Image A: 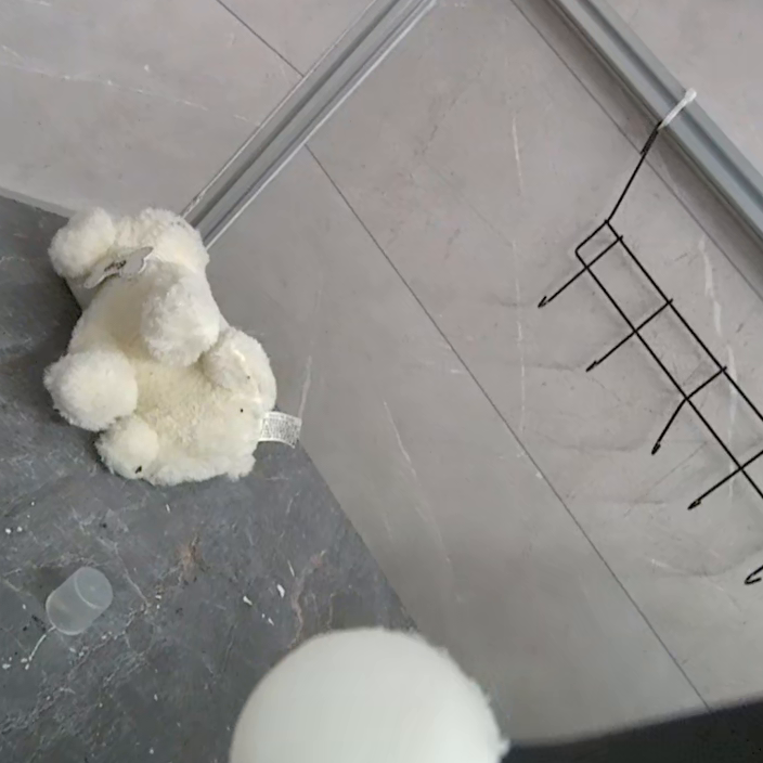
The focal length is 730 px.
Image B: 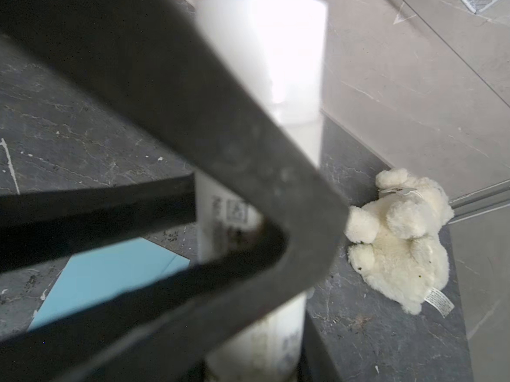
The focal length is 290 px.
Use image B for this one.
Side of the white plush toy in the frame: right.
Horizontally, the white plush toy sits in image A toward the left.
